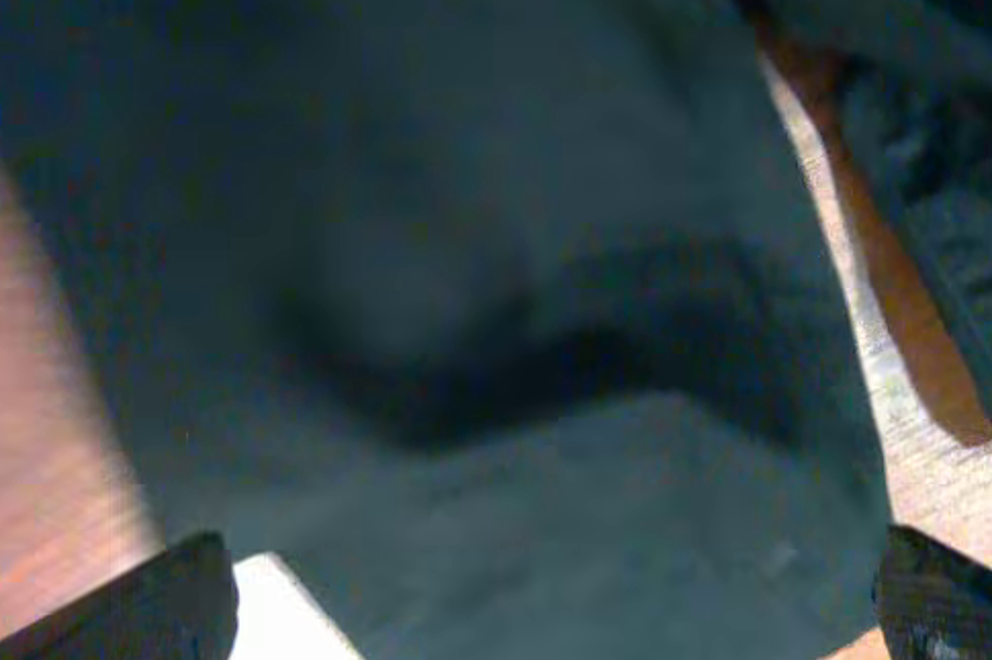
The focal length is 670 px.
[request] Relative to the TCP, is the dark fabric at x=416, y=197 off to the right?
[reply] no
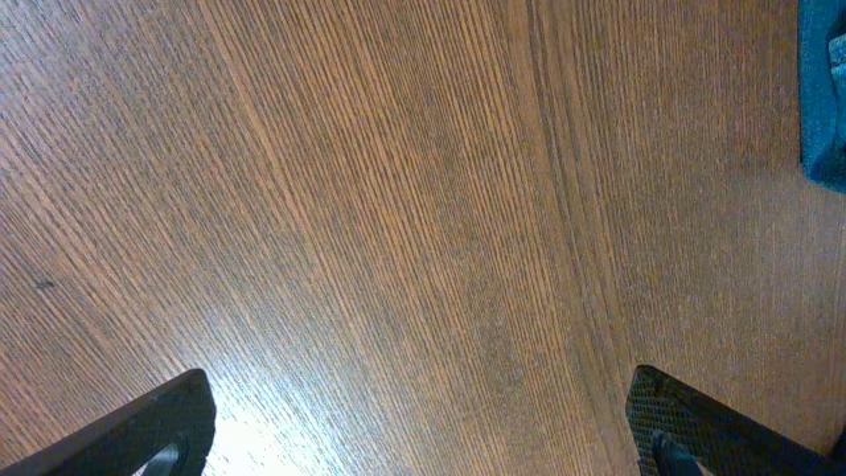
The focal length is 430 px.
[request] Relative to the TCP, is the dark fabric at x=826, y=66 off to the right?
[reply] yes
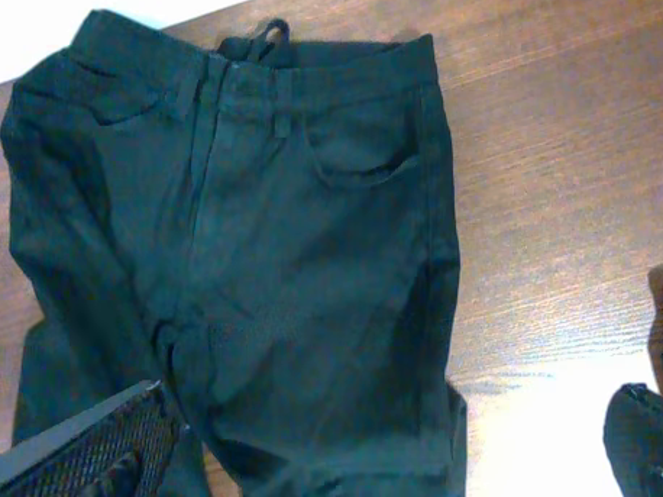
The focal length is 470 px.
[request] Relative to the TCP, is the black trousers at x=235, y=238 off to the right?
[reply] no
